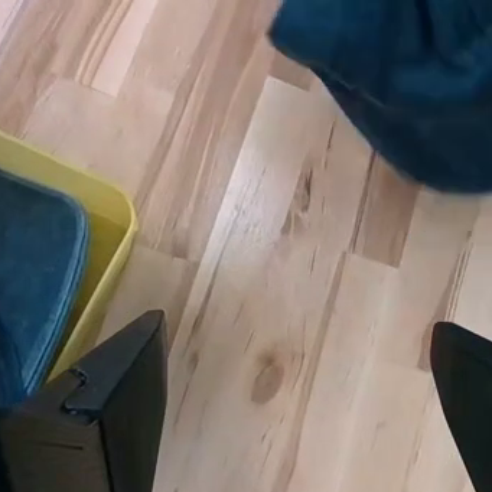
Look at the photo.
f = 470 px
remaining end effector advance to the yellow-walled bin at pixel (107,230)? The fingertips would come level with the yellow-walled bin at pixel (107,230) after a forward move of 16.1 cm.
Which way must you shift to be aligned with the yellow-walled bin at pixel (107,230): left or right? For alignment with the yellow-walled bin at pixel (107,230), the direction of travel is left.
